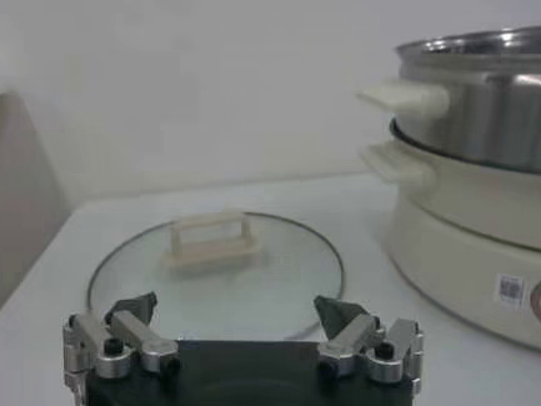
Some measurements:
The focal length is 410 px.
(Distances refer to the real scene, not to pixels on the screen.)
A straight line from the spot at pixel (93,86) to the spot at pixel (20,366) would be 42.2 centimeters long.
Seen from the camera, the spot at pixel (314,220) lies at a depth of 55.6 centimeters.
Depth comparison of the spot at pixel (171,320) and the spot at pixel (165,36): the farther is the spot at pixel (165,36).
